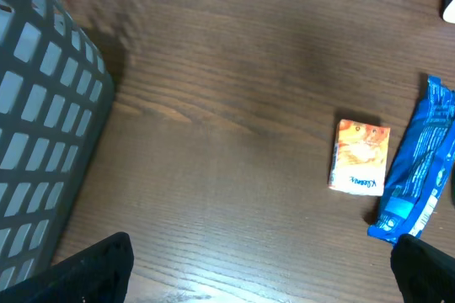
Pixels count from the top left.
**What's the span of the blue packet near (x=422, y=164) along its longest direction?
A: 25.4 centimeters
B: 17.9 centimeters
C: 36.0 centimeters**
B

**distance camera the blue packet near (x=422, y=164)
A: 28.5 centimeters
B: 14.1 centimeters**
A

